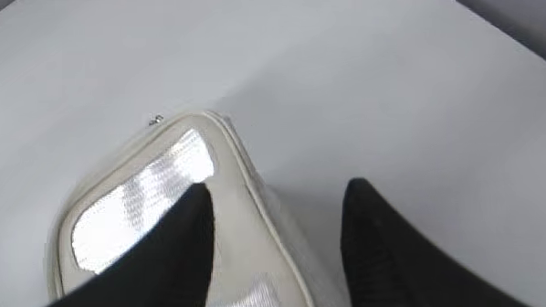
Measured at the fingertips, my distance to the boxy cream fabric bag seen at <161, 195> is 206 millimeters.
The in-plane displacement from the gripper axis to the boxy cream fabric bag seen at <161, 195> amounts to 78 millimeters to the left and 99 millimeters down.
